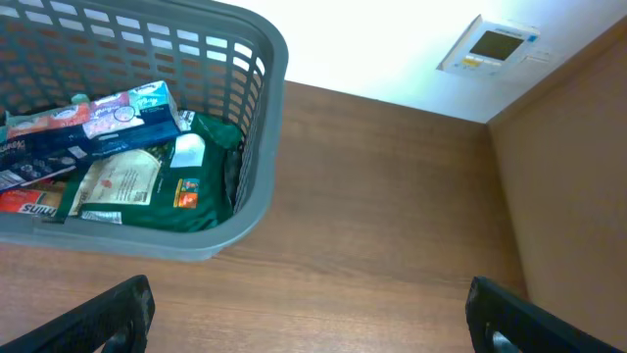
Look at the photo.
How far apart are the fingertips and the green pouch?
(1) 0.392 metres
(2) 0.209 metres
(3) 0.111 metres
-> 1
